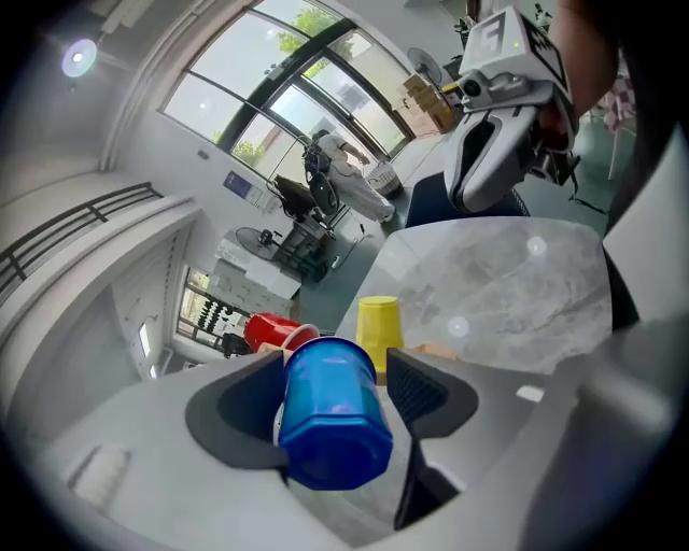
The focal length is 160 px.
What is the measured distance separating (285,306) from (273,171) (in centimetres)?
271.8

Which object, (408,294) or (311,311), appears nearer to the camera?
(408,294)

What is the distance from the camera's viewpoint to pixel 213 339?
4.52 meters

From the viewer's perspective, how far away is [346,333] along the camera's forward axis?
52.8cm

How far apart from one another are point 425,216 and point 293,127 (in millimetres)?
3136

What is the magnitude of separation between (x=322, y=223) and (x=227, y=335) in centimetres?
352.8

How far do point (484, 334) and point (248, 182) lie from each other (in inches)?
128.43

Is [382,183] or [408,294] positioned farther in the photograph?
[382,183]

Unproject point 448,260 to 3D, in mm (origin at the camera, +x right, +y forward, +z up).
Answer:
(277, 370, 29)

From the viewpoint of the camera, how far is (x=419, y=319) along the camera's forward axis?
1.188ft

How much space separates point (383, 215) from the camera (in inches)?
74.28

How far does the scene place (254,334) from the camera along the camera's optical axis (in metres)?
0.17

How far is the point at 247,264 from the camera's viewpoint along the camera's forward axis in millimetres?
2790

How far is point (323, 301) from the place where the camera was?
7.419 feet

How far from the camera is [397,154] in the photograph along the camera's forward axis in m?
2.82

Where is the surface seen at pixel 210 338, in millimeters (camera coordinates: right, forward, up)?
(-4442, 4468, -2280)

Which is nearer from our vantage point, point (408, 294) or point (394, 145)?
point (408, 294)

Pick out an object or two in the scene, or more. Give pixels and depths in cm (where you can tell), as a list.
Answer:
- red cup (270,328): 16.4 cm
- yellow cup (377,324)
- blue plastic cup (328,432)
